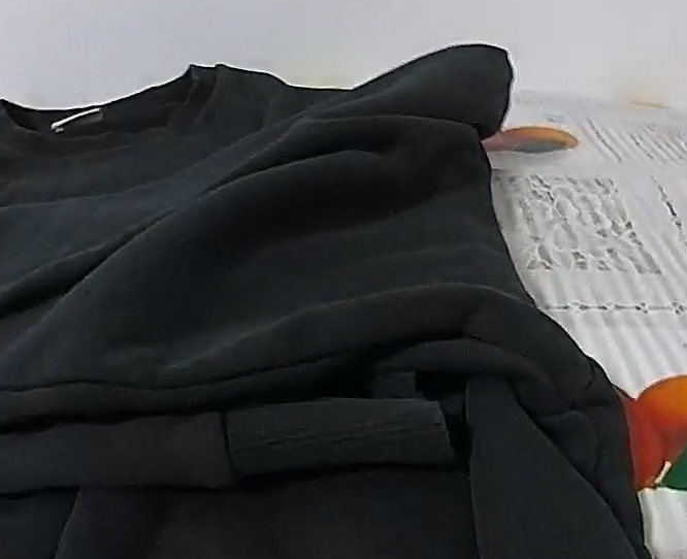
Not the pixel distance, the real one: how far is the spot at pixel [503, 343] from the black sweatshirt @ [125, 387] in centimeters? 10.2 cm
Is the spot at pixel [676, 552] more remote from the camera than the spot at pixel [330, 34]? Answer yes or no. no
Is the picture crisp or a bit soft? The picture is a bit soft, with fine details looking smoothed and slightly blurry.
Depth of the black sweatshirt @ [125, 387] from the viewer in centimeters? 16.5 cm
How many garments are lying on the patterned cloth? Just one.
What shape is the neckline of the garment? The neckline is a rounded, curved crew-neck shape.
